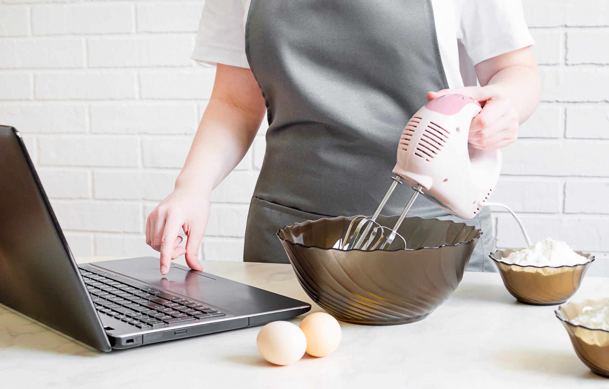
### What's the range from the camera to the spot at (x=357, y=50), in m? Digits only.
1.440

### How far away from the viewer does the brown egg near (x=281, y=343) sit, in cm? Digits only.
89.0

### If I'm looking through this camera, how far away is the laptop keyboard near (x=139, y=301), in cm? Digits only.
105.8

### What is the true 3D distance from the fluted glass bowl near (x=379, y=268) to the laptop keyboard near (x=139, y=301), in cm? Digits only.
31.0

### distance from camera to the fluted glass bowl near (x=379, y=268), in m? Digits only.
0.965

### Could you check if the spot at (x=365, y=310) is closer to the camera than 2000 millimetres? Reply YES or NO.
YES

